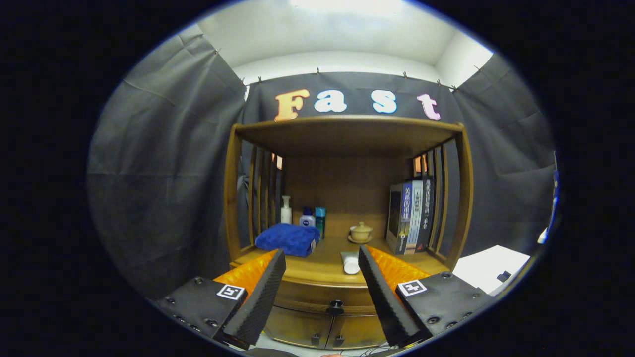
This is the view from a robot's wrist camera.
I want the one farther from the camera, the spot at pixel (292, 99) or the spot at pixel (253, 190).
The spot at pixel (292, 99)
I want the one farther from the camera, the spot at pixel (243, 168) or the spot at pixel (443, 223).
The spot at pixel (243, 168)
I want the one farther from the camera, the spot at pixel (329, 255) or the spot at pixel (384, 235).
The spot at pixel (384, 235)
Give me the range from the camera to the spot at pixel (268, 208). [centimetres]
About 54.0cm
